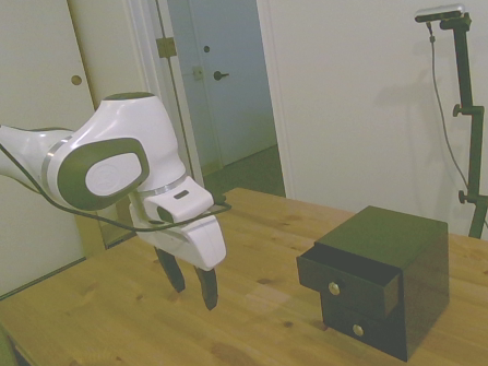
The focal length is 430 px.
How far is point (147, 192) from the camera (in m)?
0.595
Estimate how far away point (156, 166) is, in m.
0.589
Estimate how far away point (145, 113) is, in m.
0.570
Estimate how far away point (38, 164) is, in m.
0.539
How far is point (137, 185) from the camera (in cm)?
55.5
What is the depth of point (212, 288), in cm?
66.4
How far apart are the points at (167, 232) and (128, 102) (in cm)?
20.7
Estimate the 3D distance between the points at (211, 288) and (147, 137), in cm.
25.7
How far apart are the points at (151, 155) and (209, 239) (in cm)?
13.9
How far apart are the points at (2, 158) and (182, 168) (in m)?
0.221
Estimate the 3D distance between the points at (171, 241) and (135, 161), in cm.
15.9
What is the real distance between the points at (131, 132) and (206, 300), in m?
0.286
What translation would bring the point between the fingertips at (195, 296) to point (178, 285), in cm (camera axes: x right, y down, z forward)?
-3.4, -1.1, 1.9
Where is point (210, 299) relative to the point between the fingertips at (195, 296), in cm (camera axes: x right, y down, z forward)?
3.2, -1.0, -4.2
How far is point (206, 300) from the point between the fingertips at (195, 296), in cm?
5.6
